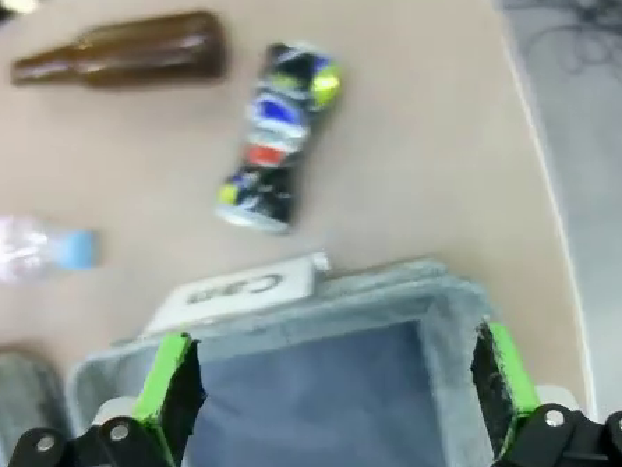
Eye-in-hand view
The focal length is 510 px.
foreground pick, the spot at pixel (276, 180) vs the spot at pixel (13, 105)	The spot at pixel (276, 180)
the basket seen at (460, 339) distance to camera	336 mm
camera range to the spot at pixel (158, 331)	315 mm
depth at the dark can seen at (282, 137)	341 mm
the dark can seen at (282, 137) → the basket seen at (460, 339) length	185 mm
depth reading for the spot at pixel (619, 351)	1137 mm
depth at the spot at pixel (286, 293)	318 mm
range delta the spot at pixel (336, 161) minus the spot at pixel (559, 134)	-797 mm
